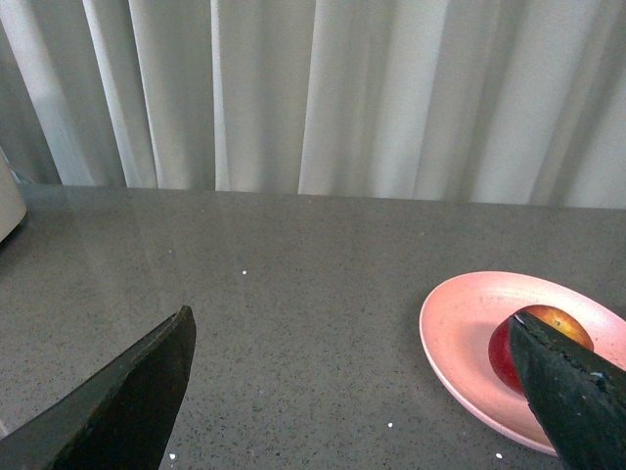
How far away from the viewer does pixel [106, 227] sit? [cm] No need to be exact. Number only.

63

What's the extra depth of pixel [426, 127] beyond pixel [286, 325]? [cm] No need to be exact. Number only.

21

i need the depth for pixel [255, 277]
[cm] No need to be exact. Number only.

52

What distance is pixel [126, 195] from the camera at? [cm] No need to be exact. Number only.

74

What distance is pixel [272, 412] from the camera at? [cm] No need to be exact. Number only.

35

For this image, determine the depth of pixel [30, 128]. [cm] No need to be exact. Number only.

71

